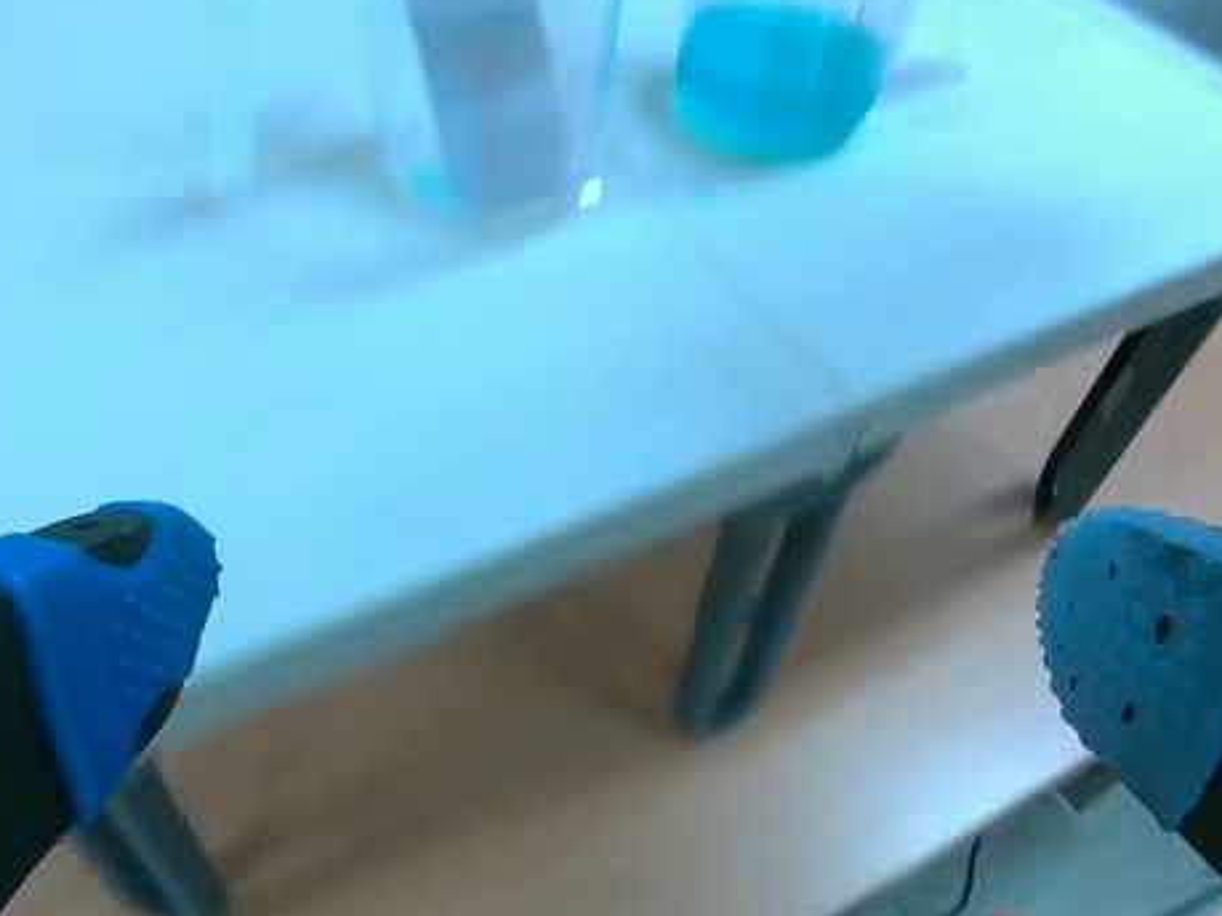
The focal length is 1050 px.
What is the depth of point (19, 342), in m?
0.314
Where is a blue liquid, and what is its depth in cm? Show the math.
Location: (776, 83)
Edge pixels: (677, 81), (879, 81)
Apparent span = 879 - 677 = 202 px
Physical span ≈ 7.4 cm
Distance = focal length * physical span / apparent span = 1050 * 7.4 / 202 = 38.5 cm
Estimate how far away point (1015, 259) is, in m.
0.360
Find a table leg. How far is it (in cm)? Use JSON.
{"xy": [142, 848], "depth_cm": 35.3}
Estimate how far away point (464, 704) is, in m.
0.498
